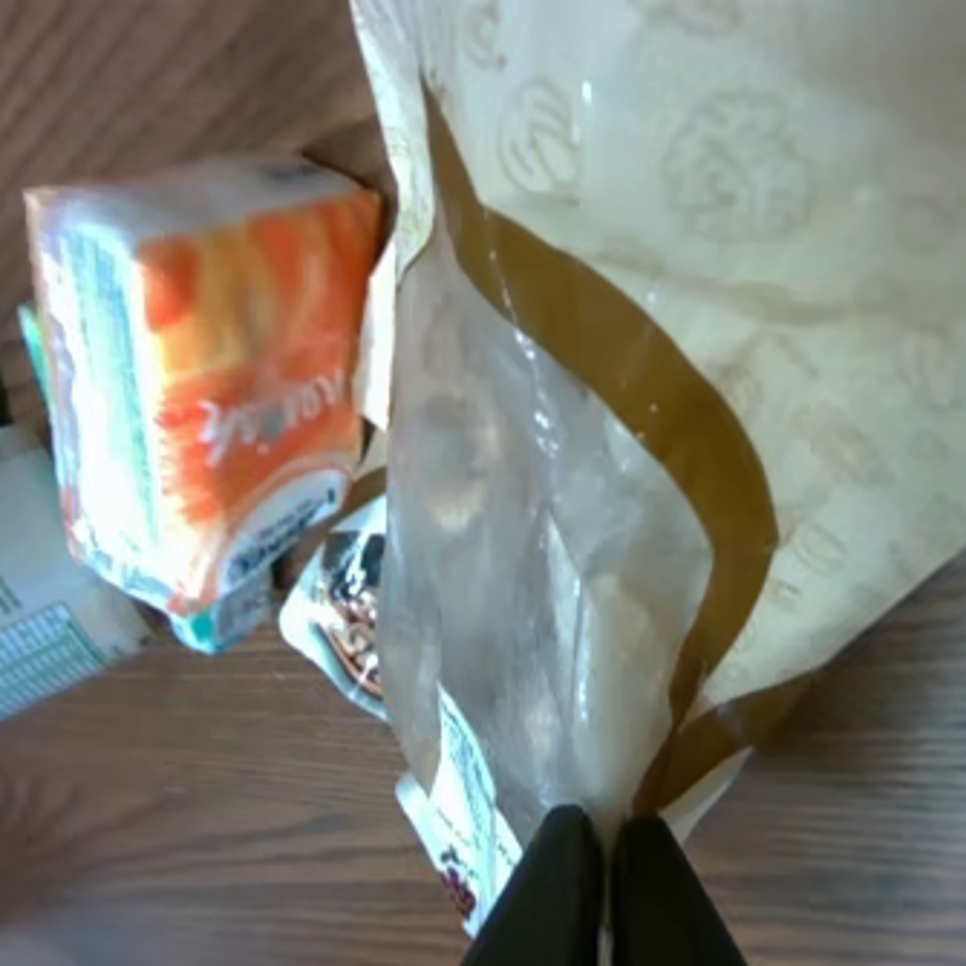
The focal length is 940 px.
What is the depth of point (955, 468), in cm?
12.9
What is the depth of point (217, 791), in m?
0.315
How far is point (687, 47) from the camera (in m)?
0.122
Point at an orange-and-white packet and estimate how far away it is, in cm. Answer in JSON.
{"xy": [200, 260], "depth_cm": 15.0}
